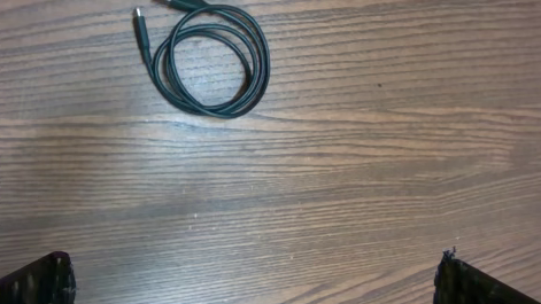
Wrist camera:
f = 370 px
The point at x=389, y=189 has a depth from the camera of 37.7 cm.
In this image, the depth of the point at x=47, y=33 is roughly 26.5 cm.
Going straight from the point at x=482, y=238 to the point at x=47, y=33 covers 47.0 cm.
